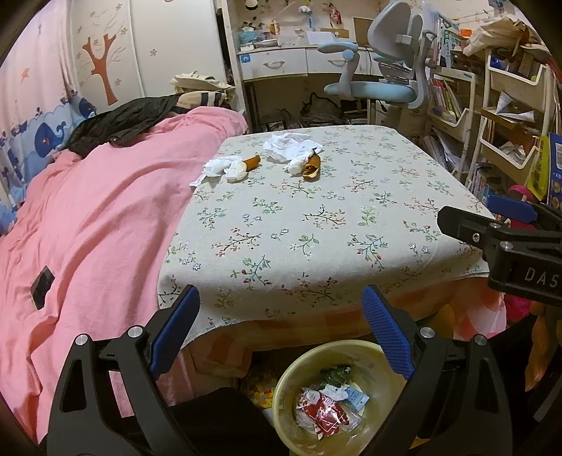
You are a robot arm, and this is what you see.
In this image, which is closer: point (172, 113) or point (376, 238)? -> point (376, 238)
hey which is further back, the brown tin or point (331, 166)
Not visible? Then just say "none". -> none
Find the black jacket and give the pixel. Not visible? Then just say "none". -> (123, 121)
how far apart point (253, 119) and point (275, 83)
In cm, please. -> 49.4
